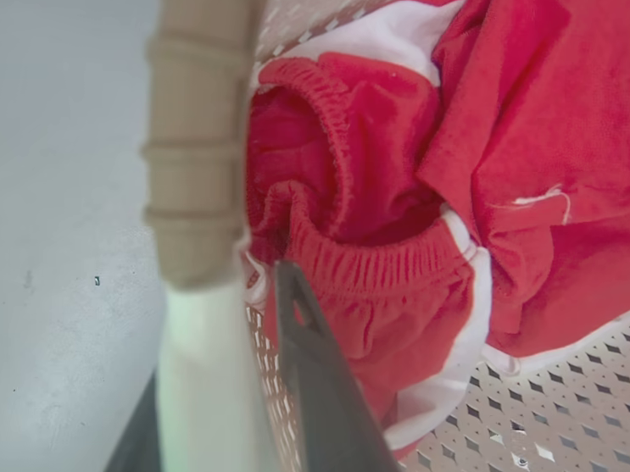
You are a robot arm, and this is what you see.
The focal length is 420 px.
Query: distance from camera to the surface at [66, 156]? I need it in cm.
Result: 38.1 centimeters
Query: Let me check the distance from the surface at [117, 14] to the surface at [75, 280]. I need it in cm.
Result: 26.0 centimeters
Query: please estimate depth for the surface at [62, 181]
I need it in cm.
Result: 38.3 centimeters
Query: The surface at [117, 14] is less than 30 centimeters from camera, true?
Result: No
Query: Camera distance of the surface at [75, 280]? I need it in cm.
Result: 38.9 centimeters
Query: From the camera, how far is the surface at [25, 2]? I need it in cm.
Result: 35.4 centimeters
